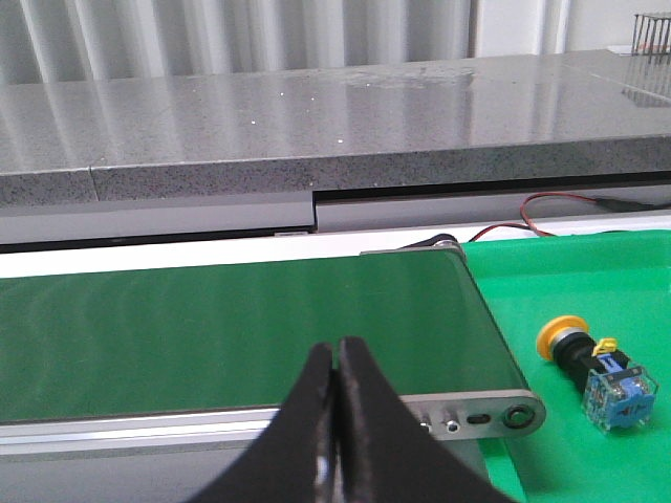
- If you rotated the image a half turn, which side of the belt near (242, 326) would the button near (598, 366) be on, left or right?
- Left.
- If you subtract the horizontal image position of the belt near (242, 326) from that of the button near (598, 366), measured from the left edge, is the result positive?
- Yes.
